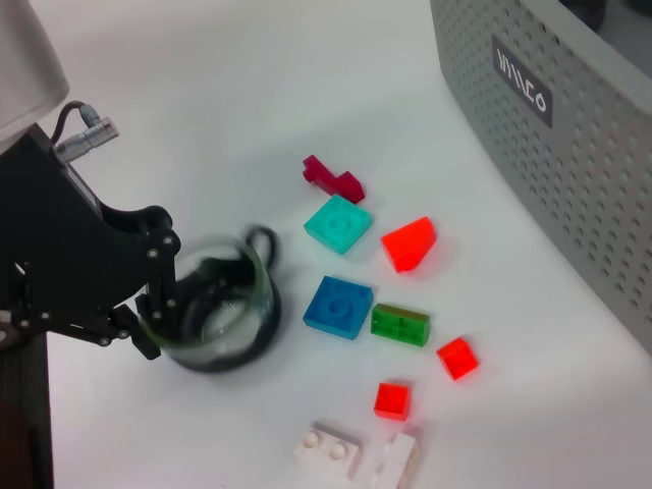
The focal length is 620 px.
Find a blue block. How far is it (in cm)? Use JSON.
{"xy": [338, 310], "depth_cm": 35.7}
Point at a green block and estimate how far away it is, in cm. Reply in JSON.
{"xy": [401, 325], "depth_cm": 34.1}
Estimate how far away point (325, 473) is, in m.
0.316
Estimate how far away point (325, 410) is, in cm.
33.5
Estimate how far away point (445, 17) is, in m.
0.378
